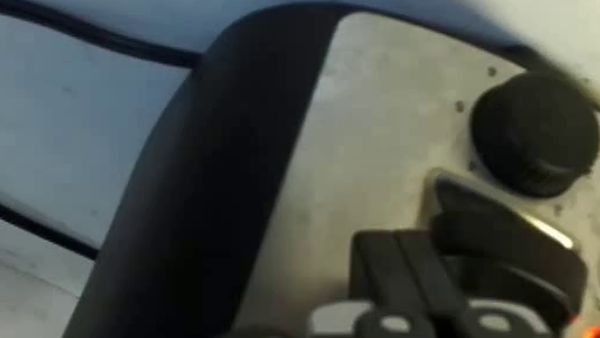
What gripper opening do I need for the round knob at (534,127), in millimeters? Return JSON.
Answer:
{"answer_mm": 28}
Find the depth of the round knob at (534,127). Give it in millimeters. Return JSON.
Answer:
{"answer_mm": 186}
